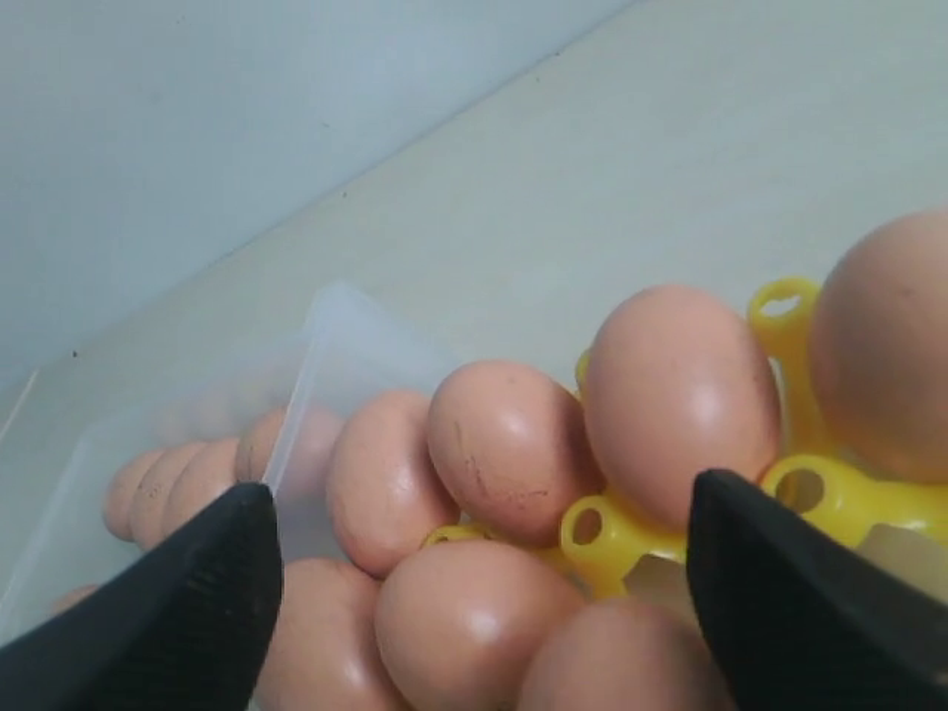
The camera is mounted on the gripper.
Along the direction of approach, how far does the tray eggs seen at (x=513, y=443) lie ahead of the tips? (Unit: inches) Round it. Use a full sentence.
The axial distance from the jaws to the tray eggs seen at (x=513, y=443) is 2 in.
